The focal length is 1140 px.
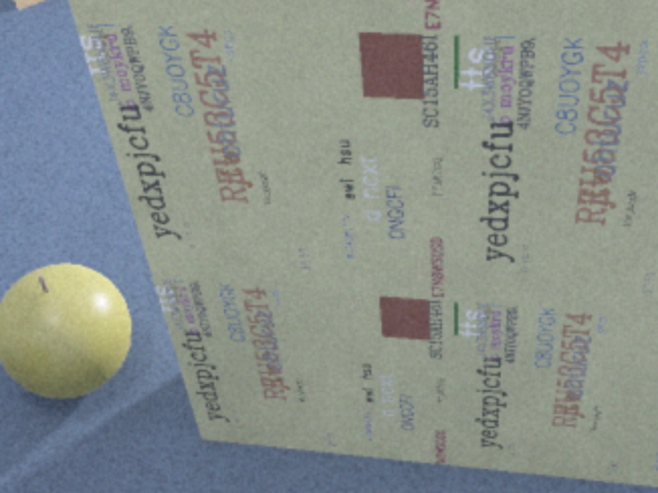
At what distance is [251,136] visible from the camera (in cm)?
35.9

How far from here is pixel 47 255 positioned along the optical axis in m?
0.587

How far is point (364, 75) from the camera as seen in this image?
1.093 ft

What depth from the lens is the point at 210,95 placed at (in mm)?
349

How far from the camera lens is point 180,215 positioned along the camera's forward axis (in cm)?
39.3
